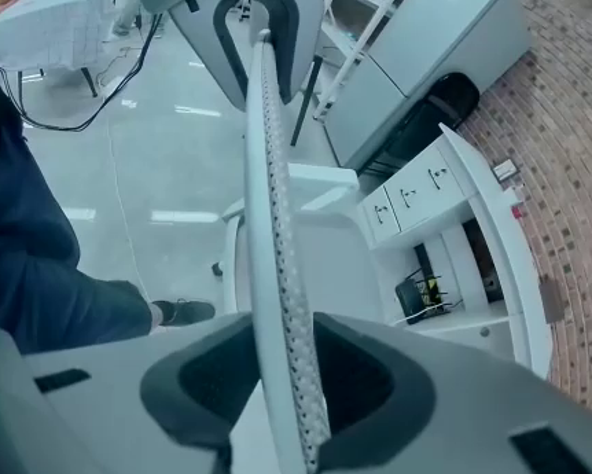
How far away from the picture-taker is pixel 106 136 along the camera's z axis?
79.0 cm

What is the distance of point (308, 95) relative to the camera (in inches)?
38.20

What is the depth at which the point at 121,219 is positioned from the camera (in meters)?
0.73

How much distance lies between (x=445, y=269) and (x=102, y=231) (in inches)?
75.12

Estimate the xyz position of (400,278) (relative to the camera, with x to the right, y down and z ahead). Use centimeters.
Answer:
(69.7, 28.5, 131.1)

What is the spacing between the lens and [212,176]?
0.99m

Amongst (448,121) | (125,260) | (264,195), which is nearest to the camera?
(264,195)

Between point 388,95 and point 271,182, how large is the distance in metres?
1.28

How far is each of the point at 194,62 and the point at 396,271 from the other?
2.27 meters

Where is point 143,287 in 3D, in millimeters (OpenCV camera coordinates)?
(-593, 212, 697)

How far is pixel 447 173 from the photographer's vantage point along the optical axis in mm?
797

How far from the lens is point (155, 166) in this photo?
2.852 ft

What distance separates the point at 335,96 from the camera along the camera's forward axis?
1379 mm

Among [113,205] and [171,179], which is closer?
[113,205]

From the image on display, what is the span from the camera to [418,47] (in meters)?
0.72

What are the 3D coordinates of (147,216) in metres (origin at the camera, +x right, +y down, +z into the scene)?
(-0.651, -0.079, 0.786)

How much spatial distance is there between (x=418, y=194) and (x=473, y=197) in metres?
0.27

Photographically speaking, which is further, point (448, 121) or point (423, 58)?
point (448, 121)

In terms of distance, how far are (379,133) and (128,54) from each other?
6.876 ft

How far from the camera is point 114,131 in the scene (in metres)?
0.82

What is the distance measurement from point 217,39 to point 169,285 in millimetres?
854

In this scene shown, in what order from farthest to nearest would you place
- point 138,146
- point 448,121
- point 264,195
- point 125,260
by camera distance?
point 448,121 → point 138,146 → point 125,260 → point 264,195

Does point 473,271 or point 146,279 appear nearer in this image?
point 146,279
